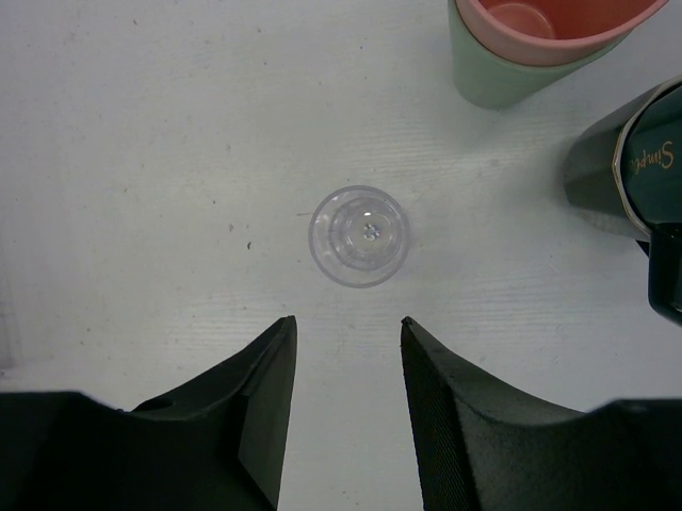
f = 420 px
Q1. From the camera's view, does putting your hand on the left side of the teal cup seen at (491, 82) and pushing move the teal cup seen at (491, 82) toward the mug handle seen at (666, 240)?
[A] yes
[B] no
A1. [A] yes

Q2. To carry something from the mug handle seen at (666, 240) over to the teal cup seen at (491, 82), which direction in the camera image does the arm travel, left or right?
[A] left
[B] right
A2. [A] left

